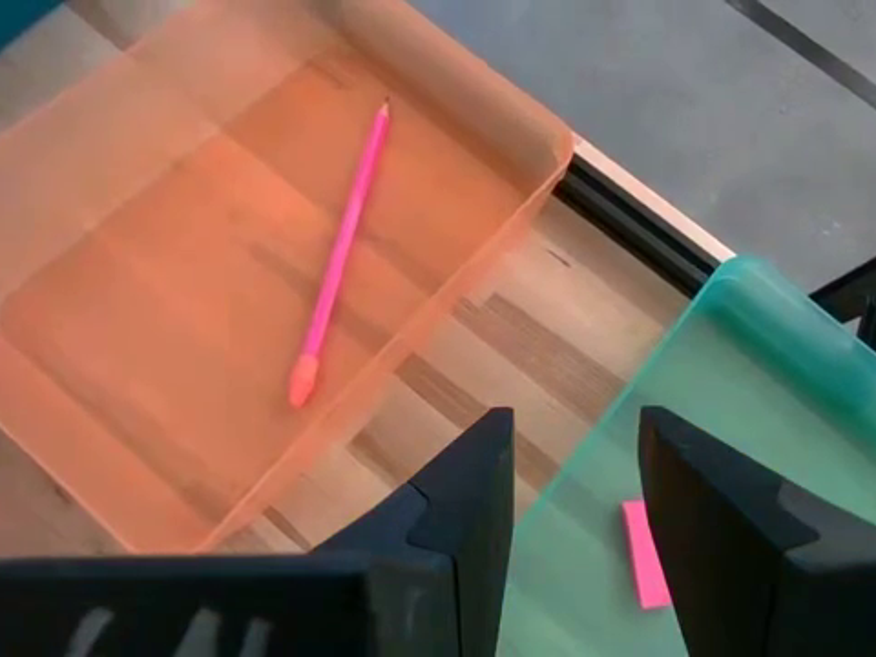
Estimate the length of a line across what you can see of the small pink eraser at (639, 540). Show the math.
True size: about 5.1 cm
Endpoints: (630, 500), (656, 606)
Apparent size = sqrt((656 - 630)^2 + (606 - 500)^2) = 109 px
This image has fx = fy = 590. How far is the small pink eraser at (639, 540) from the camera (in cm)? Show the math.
Distance from the camera = focal length * true size / apparent size = 590 * 5.1 / 109 = 27.6 cm
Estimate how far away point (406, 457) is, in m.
0.298
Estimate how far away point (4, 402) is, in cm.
27.8
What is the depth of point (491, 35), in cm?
143.0
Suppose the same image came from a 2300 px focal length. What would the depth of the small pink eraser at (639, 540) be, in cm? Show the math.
Distance from the camera = focal length * true size / apparent size = 2300 * 5.1 / 109 = 107.6 cm
